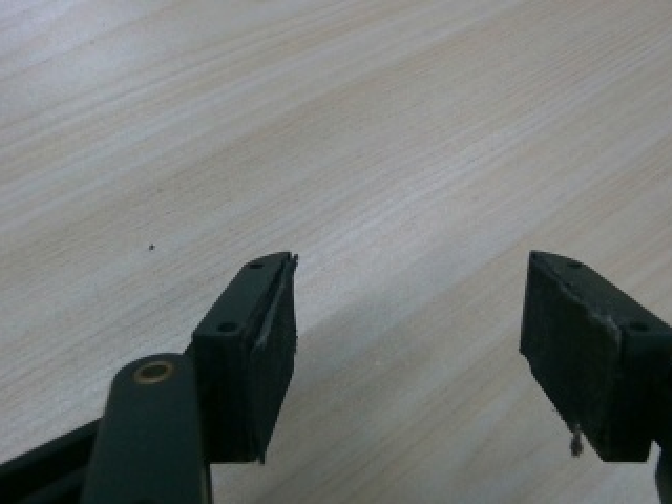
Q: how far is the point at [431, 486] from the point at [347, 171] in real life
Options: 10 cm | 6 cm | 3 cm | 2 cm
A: 10 cm
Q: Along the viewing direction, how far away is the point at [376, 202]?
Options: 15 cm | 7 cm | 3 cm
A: 15 cm
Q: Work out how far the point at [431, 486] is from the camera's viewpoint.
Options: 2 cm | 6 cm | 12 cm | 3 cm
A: 12 cm
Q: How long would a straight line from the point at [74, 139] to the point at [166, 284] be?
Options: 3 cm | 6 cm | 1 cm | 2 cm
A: 6 cm
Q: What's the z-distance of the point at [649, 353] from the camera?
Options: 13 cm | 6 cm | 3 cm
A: 6 cm
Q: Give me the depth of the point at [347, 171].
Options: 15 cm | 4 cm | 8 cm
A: 15 cm
